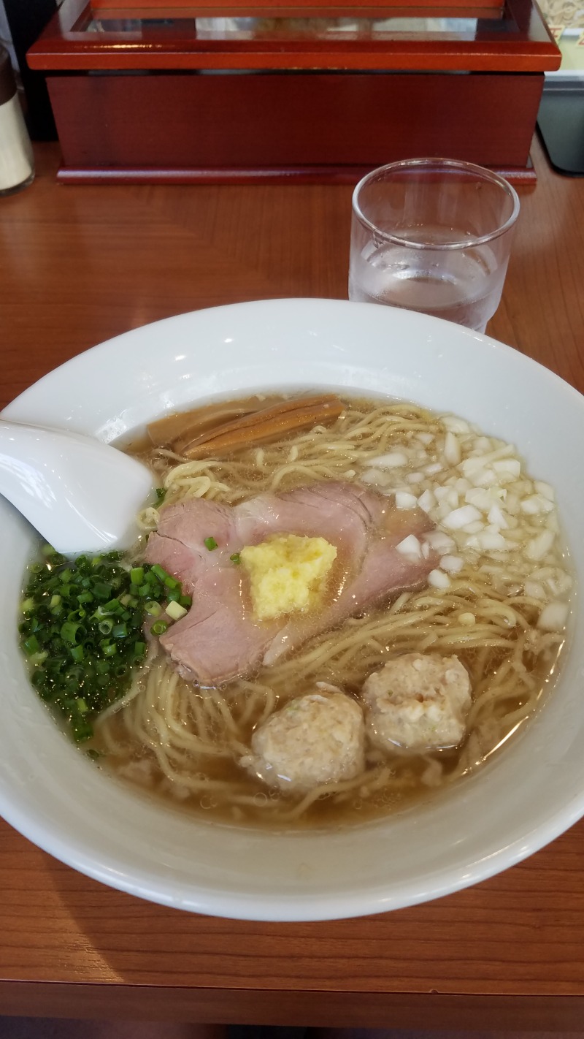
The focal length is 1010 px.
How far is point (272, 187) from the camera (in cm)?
55.1
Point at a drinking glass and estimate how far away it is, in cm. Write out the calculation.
Pixel: (431, 238)
Endpoints: (352, 221), (508, 255)
Apparent span = √((508 − 352)² + (255 − 221)²) = 160 px
Real span ≈ 6.9 cm
Depth = focal length × real span ÷ apparent span = 1010 × 6.9 ÷ 160 = 43.6 cm
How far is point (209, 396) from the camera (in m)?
0.418
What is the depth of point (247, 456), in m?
0.418
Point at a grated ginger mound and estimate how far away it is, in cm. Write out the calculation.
Pixel: (286, 573)
Endpoints: (251, 596), (333, 544)
Apparent span = √((333 − 251)² + (596 − 544)²) = 97 px
Real span ≈ 3.4 cm
Depth = focal length × real span ÷ apparent span = 1010 × 3.4 ÷ 97 = 35.4 cm
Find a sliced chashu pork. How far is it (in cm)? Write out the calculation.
Pixel: (225, 588)
Endpoints: (160, 638), (428, 519)
Apparent span = √((428 − 160)² + (638 − 519)²) = 293 px
Real span ≈ 10.8 cm
Depth = focal length × real span ÷ apparent span = 1010 × 10.8 ÷ 293 = 37.2 cm
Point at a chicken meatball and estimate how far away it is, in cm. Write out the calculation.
Pixel: (309, 743)
Endpoints: (245, 768), (363, 720)
Apparent span = √((363 − 245)² + (768 − 720)²) = 127 px
Real span ≈ 3.9 cm
Depth = focal length × real span ÷ apparent span = 1010 × 3.9 ÷ 127 = 31.0 cm
